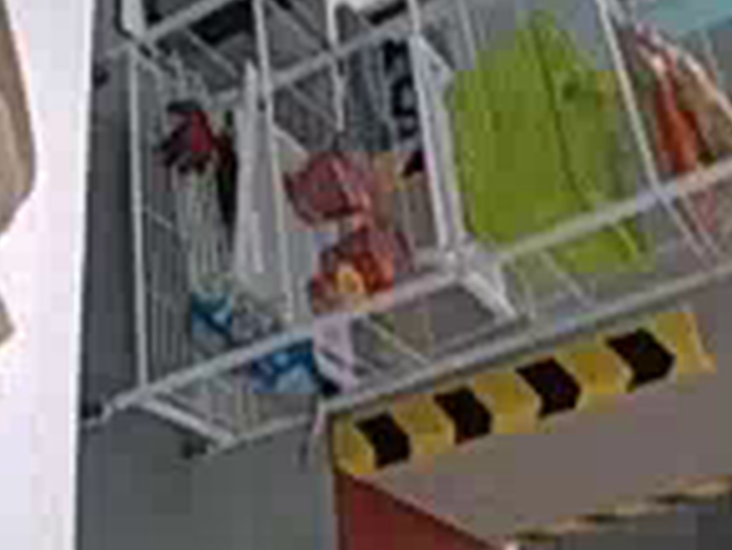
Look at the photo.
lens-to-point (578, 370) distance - 2.10 m
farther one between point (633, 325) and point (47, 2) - point (633, 325)
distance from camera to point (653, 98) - 1.44 m
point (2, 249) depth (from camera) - 0.48 m
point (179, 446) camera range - 1.87 m
